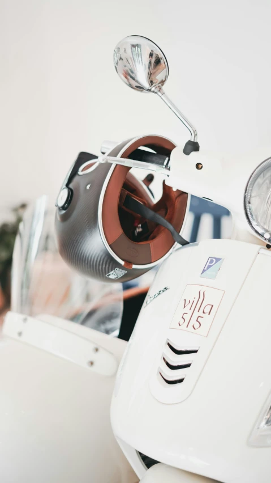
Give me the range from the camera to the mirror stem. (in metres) 0.932 metres
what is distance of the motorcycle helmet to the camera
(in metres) 1.049 metres
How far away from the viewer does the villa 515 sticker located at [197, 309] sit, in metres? 0.880 metres
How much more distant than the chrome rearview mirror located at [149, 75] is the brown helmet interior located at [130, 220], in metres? 0.249 metres
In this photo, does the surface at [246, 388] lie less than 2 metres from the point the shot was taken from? yes
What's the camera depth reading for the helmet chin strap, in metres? 1.062 metres
